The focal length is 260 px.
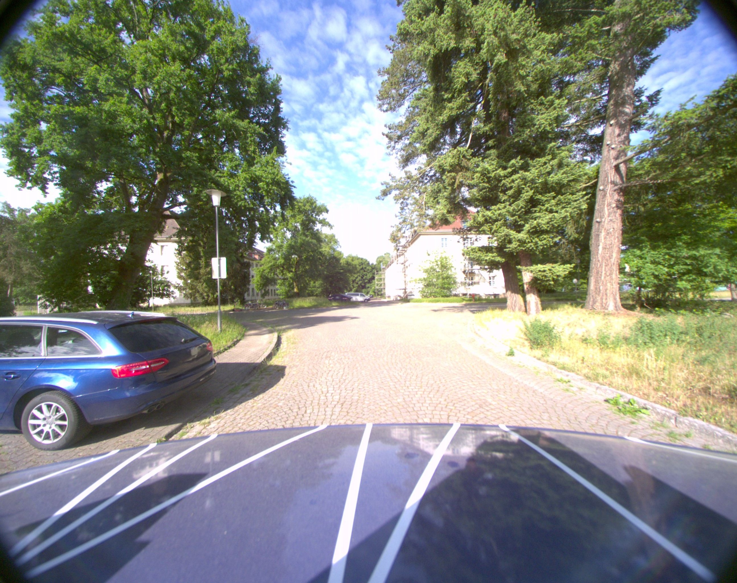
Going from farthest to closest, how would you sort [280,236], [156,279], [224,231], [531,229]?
[280,236] > [156,279] > [224,231] > [531,229]

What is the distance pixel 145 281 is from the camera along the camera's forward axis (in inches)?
1319

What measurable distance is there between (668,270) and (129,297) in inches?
1138

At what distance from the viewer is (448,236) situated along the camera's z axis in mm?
45578

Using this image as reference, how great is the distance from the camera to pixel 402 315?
18.9 meters

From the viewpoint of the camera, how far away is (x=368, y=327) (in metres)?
13.0

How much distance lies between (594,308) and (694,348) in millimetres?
5521

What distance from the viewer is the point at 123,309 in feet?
58.0

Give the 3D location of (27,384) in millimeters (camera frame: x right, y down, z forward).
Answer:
(-3699, 968, 2794)

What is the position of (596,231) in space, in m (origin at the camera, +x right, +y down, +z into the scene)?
(8.95, -2.50, 10.23)

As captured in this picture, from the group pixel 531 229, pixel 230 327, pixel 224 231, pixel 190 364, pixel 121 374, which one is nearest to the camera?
pixel 121 374

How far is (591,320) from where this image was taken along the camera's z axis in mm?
9264

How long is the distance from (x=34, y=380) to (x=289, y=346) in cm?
646

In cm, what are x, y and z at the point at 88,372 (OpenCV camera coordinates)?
(-316, 88, 290)

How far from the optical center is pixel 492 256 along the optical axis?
1128 centimetres

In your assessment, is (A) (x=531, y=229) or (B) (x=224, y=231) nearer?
(A) (x=531, y=229)

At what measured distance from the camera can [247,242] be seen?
27.4 m

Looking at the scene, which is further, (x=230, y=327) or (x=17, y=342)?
(x=230, y=327)

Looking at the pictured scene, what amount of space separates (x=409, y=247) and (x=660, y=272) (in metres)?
48.6

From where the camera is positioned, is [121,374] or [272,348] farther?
[272,348]

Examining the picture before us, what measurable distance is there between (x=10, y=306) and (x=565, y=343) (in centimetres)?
3110

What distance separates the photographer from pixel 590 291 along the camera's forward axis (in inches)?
418

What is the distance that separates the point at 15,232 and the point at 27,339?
292 feet
